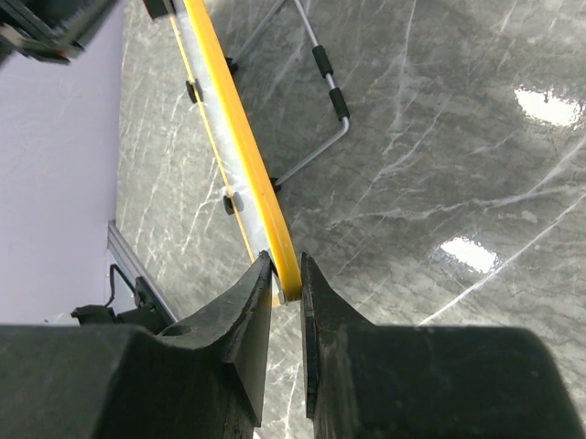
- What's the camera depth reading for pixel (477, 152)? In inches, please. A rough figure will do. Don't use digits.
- nine inches
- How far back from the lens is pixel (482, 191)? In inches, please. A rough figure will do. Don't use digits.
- nine inches
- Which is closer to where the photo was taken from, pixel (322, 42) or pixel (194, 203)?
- pixel (322, 42)
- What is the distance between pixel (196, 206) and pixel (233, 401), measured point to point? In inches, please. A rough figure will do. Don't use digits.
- eighteen inches
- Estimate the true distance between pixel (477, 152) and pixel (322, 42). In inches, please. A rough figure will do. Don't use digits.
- seven inches
